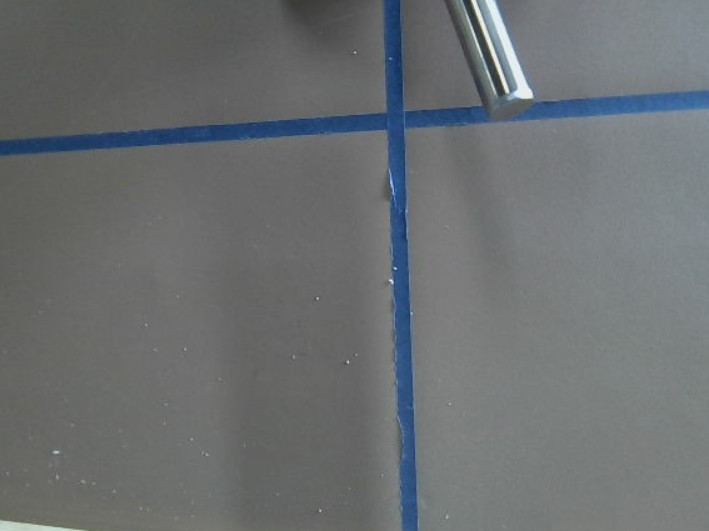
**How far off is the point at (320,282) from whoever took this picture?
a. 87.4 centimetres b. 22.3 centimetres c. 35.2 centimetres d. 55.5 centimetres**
c

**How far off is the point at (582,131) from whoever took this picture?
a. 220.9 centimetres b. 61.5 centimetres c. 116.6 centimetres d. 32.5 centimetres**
d

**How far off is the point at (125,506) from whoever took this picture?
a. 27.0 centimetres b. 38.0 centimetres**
b

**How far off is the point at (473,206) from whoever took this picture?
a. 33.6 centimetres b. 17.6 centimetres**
a

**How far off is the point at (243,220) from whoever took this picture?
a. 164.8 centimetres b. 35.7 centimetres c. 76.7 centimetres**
b

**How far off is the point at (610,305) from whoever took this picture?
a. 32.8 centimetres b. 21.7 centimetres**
a

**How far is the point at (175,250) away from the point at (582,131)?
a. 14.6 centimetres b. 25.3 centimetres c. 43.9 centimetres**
b

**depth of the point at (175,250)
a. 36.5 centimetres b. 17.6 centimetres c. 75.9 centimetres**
a

